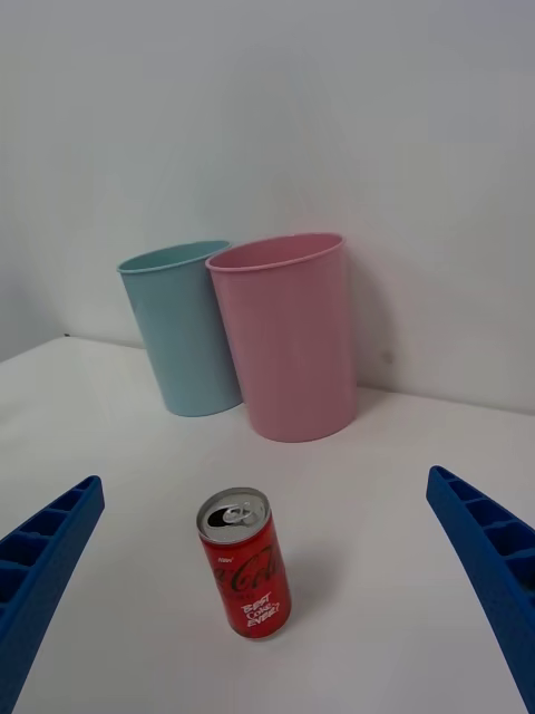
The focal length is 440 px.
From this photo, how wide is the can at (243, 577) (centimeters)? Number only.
4.9

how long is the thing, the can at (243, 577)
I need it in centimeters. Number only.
11.2

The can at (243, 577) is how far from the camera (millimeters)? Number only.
291

